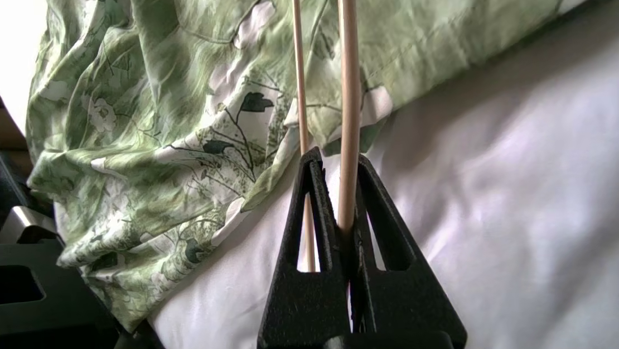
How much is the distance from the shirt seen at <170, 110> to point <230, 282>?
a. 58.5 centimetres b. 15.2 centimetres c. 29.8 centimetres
b. 15.2 centimetres
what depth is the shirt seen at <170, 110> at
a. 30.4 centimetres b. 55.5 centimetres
a. 30.4 centimetres
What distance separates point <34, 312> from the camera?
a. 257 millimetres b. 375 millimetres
b. 375 millimetres
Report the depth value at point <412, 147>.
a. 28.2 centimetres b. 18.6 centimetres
b. 18.6 centimetres
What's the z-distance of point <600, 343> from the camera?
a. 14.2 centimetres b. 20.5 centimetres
a. 14.2 centimetres
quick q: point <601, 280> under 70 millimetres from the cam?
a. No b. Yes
a. No
